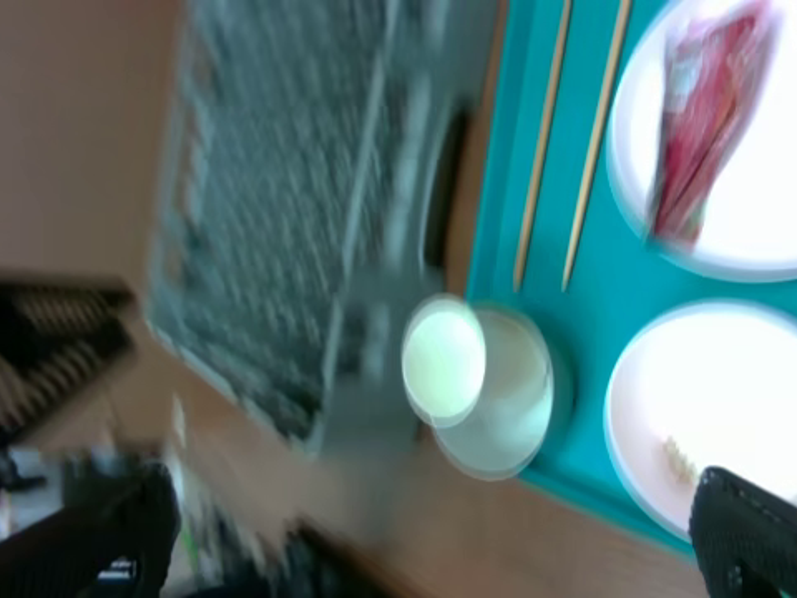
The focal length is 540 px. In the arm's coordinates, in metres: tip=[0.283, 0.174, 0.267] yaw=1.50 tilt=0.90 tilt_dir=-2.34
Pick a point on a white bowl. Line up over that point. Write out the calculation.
White bowl: pixel (733, 384)
Going straight down, the gripper lands at: (780, 401)
Error right in the picture: about -0.023 m
Error up in the picture: about 0.007 m
Picture right, in the arm's axes = (cos(yaw), sin(yaw)) = (cos(1.50), sin(1.50)) = (0.071, 0.997)
Picture up, in the arm's axes = (-sin(yaw), cos(yaw)) = (-0.997, 0.071)
Move = error right * picture right + error up * picture up = -0.023 * (0.071, 0.997) + 0.007 * (-0.997, 0.071) = (-0.009, -0.022) m
Goal = tip + move = (0.283, 0.174) + (-0.009, -0.022) = (0.274, 0.152) m
Length of the move = sqrt((-0.009)^2 + (-0.022)^2) = 0.024 m
Lined up to begin with (within 0.02 m)? 0.024 >= 0.02, so no
